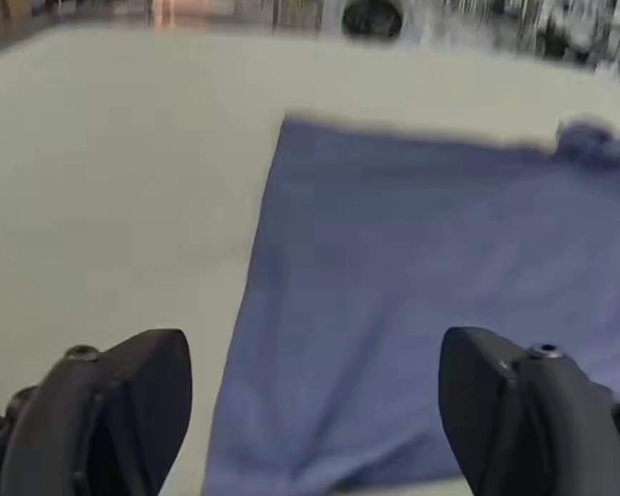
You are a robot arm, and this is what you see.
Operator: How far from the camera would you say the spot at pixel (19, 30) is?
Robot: 339.6 centimeters.
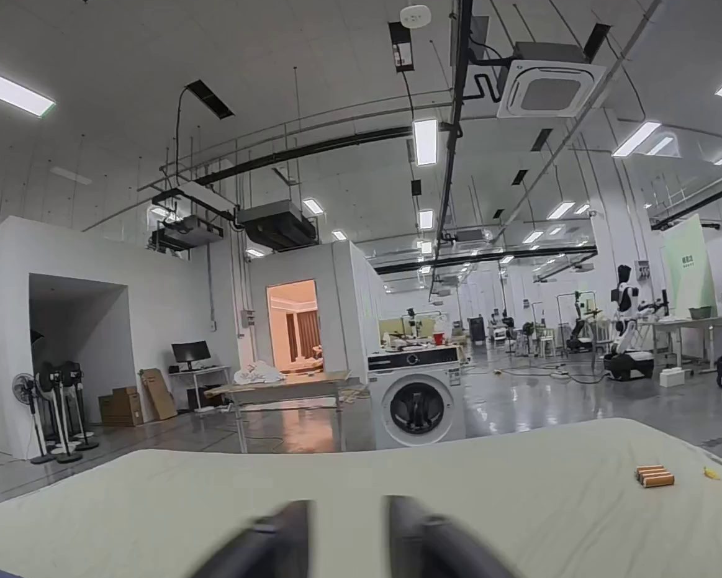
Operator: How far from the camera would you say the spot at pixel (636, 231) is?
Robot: 575.9 centimeters.
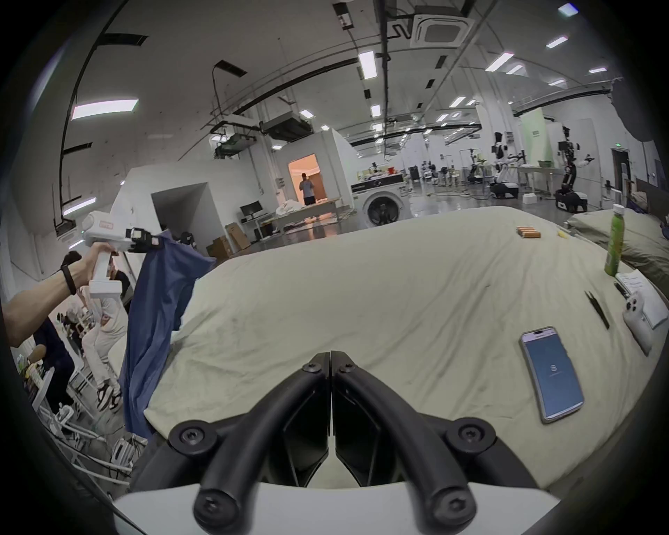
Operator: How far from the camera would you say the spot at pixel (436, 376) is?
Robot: 22.7 centimeters.
